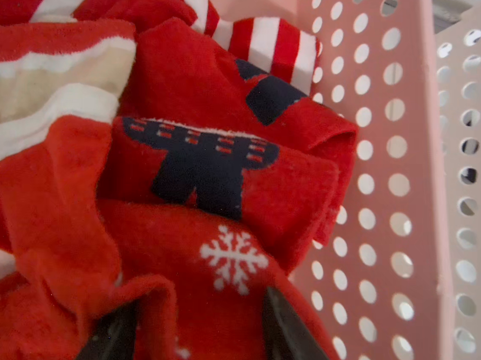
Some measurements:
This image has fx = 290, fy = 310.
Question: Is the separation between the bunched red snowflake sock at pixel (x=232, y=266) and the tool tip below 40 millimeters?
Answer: Yes

